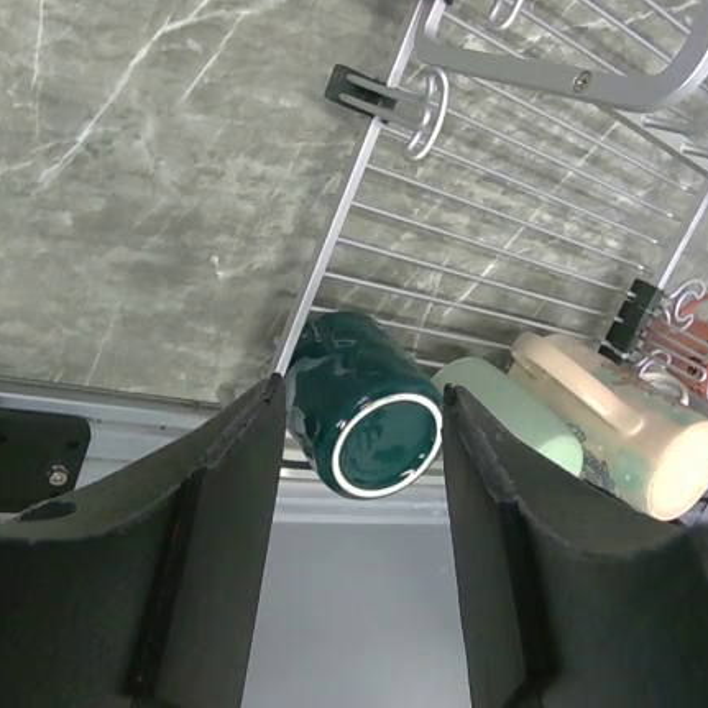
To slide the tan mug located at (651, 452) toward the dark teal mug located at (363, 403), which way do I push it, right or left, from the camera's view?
left

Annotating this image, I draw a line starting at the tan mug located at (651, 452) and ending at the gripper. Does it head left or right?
left

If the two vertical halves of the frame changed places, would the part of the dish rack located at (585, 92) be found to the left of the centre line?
yes

